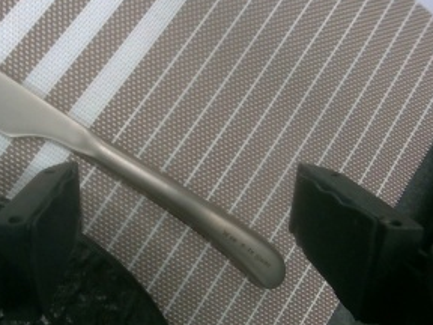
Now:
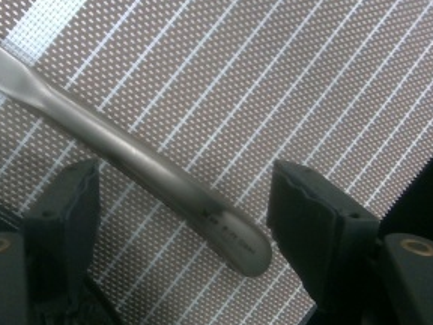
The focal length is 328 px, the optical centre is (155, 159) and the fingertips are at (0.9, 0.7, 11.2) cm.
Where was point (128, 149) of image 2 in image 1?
[161, 185]
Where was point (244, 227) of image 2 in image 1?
[259, 245]
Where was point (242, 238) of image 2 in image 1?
[258, 253]
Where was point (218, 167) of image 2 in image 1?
[234, 194]
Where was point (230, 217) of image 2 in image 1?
[247, 236]
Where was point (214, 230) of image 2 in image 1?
[234, 248]
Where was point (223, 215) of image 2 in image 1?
[240, 235]
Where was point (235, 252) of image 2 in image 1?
[253, 266]
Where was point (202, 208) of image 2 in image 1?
[222, 229]
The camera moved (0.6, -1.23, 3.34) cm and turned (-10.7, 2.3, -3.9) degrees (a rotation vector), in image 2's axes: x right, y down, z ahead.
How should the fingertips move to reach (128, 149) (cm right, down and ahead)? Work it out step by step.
In image 1: (161, 185)
Lens distortion: small
With the camera's turn undone = (161, 185) rotated by (10.7, -2.3, 3.9) degrees = (148, 123)
Disparity in y = 123 − 149 = -26 px
Pixels from centre = 123 − 159 = -36 px
Depth = (focal length × move down − pixels from centre × move ahead) / disparity = (328 × (-1.23) − (-36) × 3.34) / (-26) = (-403.44 − (-120.24)) / (-26) = -283.2 / (-26) = 10.9 cm
Right of the camera = (x − centre x) × depth / focal length = (128 − 155) × 10.9 / 328 = -0.9 cm
Down from the camera = (y − centre y) × depth / focal length = (149 − 159) × 10.9 / 328 = -0.3 cm
From the fingertips = (right, down, depth) − fingertips = (-0.9, -0.3, 10.9) − (0.9, 0.7, 11.2) = (-1.8, -1.0, -0.3) cm
Between the fingers? maybe
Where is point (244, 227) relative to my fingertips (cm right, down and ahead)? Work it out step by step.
In image 1: (259, 245)
Lens distortion: small
With the camera's turn undone = (259, 245) rotated by (10.7, -2.3, 3.9) degrees = (238, 187)
Disparity in y = 187 − 227 = -40 px
Pixels from centre = 187 − 159 = 28 px
Depth = (focal length × move down − pixels from centre × move ahead) / disparity = (328 × (-1.23) − 28 × 3.34) / (-40) = (-403.44 − 93.52) / (-40) = -496.96 / (-40) = 12.4 cm
Right of the camera = (x − centre x) × depth / focal length = (244 − 155) × 12.4 / 328 = 3.4 cm
Down from the camera = (y − centre y) × depth / focal length = (227 − 159) × 12.4 / 328 = 2.6 cm
From the fingertips = (right, down, depth) − fingertips = (3.4, 2.6, 12.4) − (0.9, 0.7, 11.2) = (2.5, 1.9, 1.2) cm
Between the fingers? no
